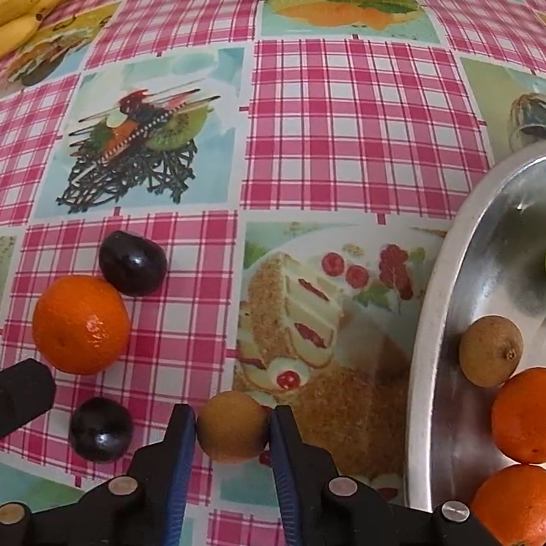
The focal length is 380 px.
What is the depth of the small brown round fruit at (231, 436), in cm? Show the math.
True span: about 2.4 cm
Edges: (229, 463), (236, 391)
Span in the image = sqrt((236 - 229)^2 + (463 - 391)^2) = 72 px
Depth = focal length * true span / span in the image = 380 * 2.4 / 72 = 12.7 cm
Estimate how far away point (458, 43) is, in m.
0.155
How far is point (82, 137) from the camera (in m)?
0.196
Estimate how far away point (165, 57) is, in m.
0.196
